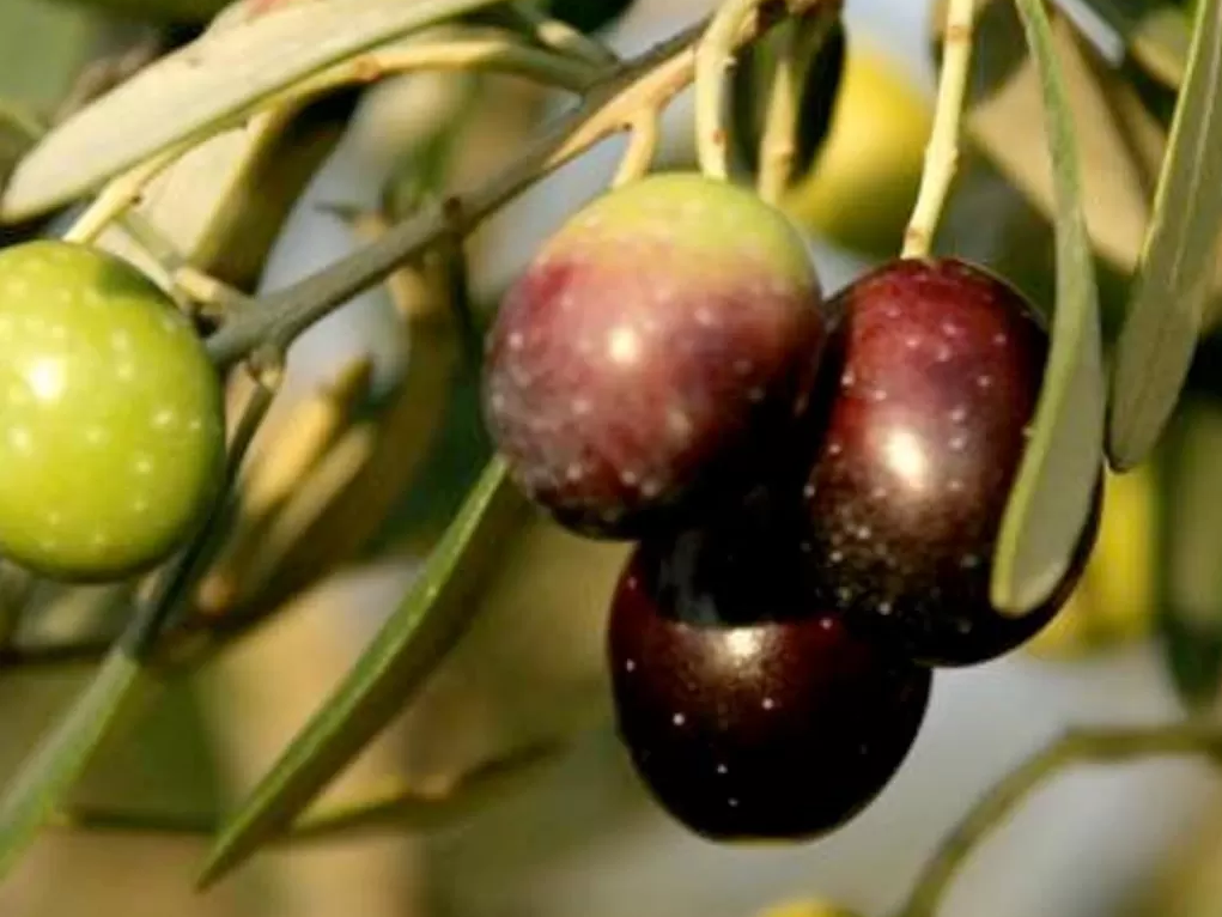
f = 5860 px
<question>Quick check: width of the dark purple olive @ column 925, row 456 in cm? Format: JSON</question>
<answer>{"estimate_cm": 1.4}</answer>
